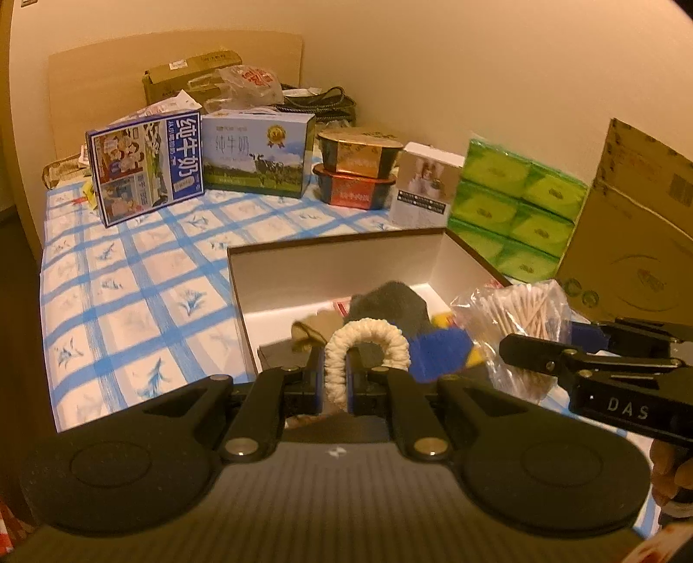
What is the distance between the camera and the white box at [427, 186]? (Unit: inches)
25.5

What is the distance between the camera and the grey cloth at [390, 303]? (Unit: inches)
15.0

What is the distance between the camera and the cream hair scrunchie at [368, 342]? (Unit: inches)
6.4

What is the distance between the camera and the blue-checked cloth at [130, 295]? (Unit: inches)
17.4

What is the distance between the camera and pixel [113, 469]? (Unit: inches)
1.7

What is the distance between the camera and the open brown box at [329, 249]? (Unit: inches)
17.1

